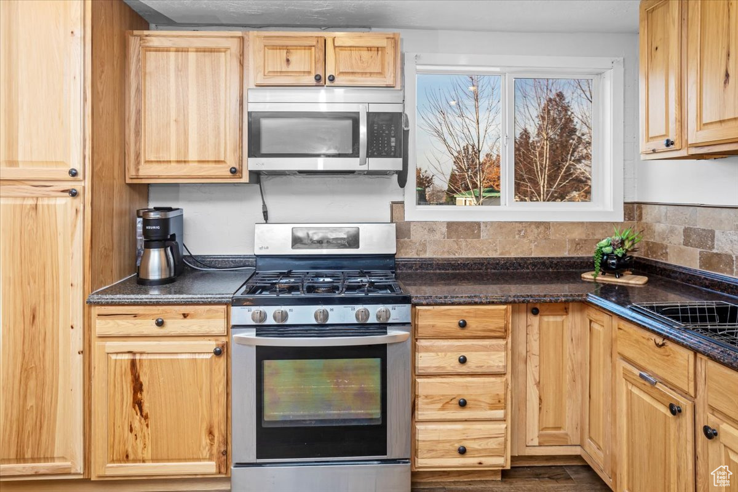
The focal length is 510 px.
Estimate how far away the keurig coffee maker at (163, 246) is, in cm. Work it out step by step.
Opposite edges: (160, 207), (160, 284)
Real size ≈ 37.1 cm
Size in the image = 284 - 207 = 77 px
Distance from the camera = focal length * real size / size in the image = 510 * 37.1 / 77 = 245.7 cm
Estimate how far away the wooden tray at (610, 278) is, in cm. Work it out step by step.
Opposite edges: (581, 277), (648, 280)
Real size ≈ 33.2 cm
Size in the image = sqrt((648 - 581)^2 + (280 - 277)^2) = 67 px
Distance from the camera = focal length * real size / size in the image = 510 * 33.2 / 67 = 252.7 cm
